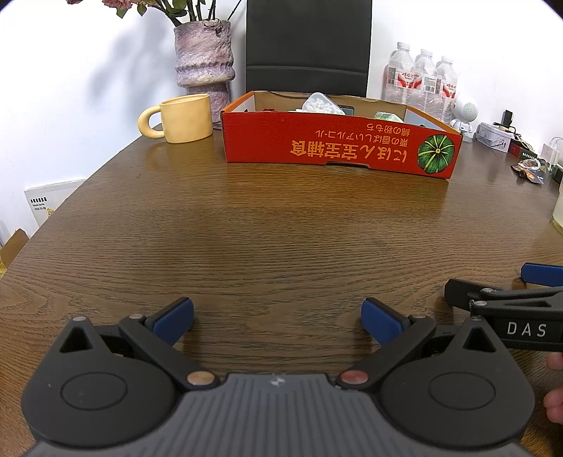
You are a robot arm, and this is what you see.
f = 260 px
<question>Find out if the wooden table at (267, 229) is farther than 300 mm from the camera</question>
<answer>no</answer>
<question>How far are the purple vase at (204, 52) and the yellow mug at (183, 117) from each other (mm)?</question>
<answer>Around 168 mm.</answer>
<question>What's the camera's distance to the purple vase at (204, 52) (mm)?</question>
<answer>414 mm.</answer>
<question>depth of the surface at (301, 370)
(in mm)</question>
<answer>About 126 mm.</answer>
<question>Say whether the yellow mug at (183, 117) is located less than 790 mm from the camera that shot this.</question>
<answer>yes</answer>
